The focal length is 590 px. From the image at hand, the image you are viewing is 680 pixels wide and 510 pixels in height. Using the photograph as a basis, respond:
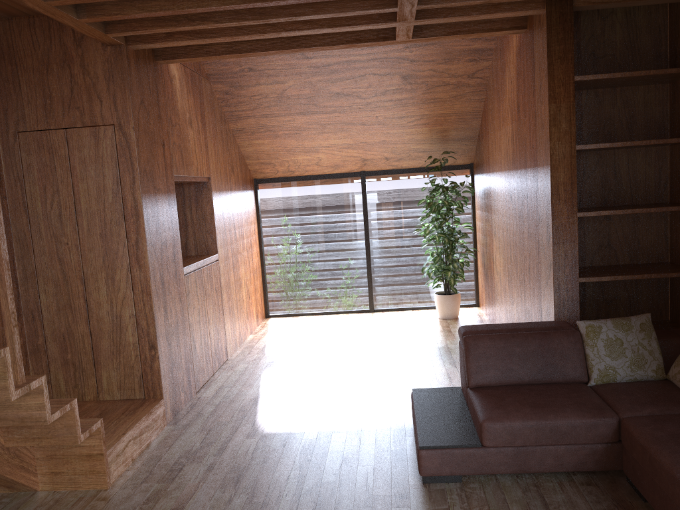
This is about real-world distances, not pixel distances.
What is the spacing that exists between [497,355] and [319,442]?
3.57ft

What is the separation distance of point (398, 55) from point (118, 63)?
89.9 inches

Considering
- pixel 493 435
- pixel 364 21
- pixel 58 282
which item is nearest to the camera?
pixel 493 435

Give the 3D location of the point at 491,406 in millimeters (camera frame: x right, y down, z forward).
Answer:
(677, 703, 2804)

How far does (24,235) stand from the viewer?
357 centimetres

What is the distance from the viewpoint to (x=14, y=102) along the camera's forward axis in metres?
3.47

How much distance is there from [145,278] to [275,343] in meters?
2.11

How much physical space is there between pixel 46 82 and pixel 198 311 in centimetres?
182

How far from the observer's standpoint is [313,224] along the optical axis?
21.3ft

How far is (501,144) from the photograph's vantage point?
4.68 m

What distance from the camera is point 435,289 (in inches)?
256

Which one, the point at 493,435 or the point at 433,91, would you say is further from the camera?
the point at 433,91

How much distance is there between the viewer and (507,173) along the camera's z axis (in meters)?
4.54

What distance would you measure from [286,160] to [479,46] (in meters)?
2.31

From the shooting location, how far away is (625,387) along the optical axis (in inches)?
115

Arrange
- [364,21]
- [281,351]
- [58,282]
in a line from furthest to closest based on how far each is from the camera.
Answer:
1. [281,351]
2. [58,282]
3. [364,21]

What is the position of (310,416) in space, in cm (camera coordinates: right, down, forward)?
(-24, 98, 365)

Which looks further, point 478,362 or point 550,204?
point 550,204

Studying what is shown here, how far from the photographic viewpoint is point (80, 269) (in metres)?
3.57

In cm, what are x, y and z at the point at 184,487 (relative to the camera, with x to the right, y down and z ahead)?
(-80, 111, 287)

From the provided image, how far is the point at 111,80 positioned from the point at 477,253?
13.7 feet

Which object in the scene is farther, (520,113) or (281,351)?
(281,351)

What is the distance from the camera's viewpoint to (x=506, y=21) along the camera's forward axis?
3670 mm
